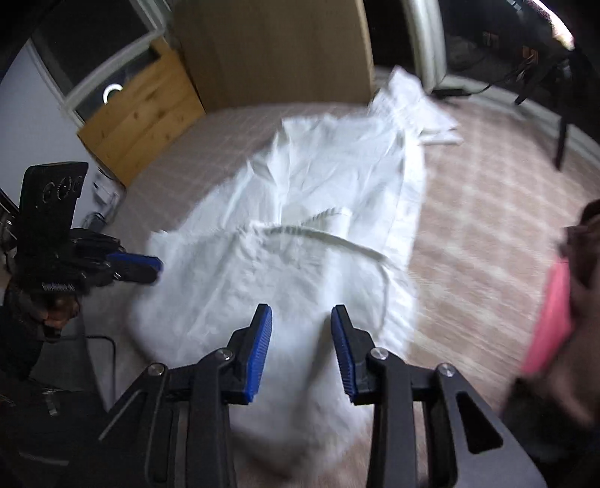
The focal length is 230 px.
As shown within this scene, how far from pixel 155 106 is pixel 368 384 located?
2.590 feet

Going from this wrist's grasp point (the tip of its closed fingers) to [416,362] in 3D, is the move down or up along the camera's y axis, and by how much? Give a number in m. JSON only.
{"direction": "down", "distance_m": 0.058}

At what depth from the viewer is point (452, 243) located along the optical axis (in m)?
0.195

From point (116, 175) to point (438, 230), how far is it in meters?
0.796

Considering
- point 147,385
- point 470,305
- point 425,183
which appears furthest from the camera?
point 425,183

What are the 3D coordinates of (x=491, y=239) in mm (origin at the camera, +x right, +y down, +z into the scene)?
(199, -9, 178)

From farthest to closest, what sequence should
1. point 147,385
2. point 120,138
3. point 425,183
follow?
1. point 120,138
2. point 425,183
3. point 147,385

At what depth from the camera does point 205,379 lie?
6.3 centimetres

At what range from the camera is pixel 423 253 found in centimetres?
20.1

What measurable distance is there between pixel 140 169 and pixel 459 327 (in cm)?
82.1

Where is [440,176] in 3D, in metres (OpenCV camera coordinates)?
(0.174, -0.088, 0.238)

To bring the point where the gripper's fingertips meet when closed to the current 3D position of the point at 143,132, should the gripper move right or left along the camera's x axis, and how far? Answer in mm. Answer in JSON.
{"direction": "left", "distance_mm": 477}

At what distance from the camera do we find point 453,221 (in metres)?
0.204

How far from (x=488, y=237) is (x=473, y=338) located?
0.352ft

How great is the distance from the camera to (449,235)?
0.199 metres

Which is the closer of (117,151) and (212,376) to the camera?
(212,376)

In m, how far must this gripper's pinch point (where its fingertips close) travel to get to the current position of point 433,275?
0.136

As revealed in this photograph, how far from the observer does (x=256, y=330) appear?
0.320 ft

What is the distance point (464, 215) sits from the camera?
0.202 meters

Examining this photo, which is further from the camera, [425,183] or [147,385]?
[425,183]

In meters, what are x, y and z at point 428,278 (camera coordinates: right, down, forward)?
(0.118, 0.029, 0.187)

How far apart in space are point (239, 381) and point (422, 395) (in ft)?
0.216

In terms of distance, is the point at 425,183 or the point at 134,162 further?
the point at 134,162

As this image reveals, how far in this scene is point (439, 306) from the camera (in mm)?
171

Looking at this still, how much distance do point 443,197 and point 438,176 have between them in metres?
0.035

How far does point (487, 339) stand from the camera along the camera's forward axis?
0.453 ft

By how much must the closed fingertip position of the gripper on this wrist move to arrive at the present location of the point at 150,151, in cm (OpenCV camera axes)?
(-46.5, -33.6, 43.2)
